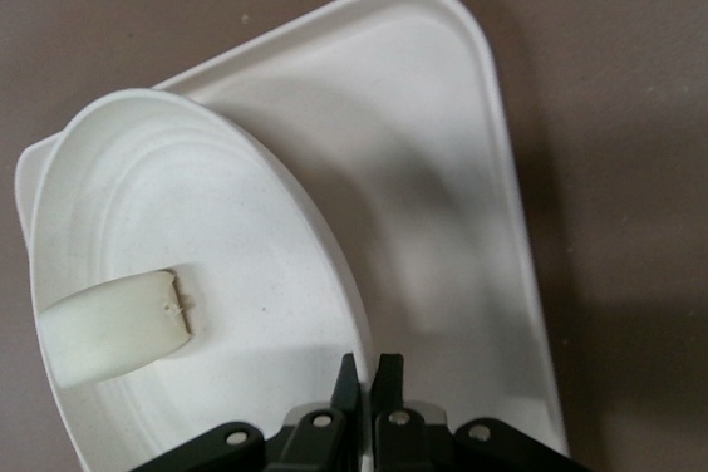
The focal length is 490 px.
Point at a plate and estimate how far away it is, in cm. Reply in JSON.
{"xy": [188, 202], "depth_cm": 21.4}
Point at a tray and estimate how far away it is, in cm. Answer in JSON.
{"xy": [427, 127], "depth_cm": 16.1}
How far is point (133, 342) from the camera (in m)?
0.209
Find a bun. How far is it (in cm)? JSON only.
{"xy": [113, 328], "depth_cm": 20.6}
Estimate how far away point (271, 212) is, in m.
0.191
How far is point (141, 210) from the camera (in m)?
0.229
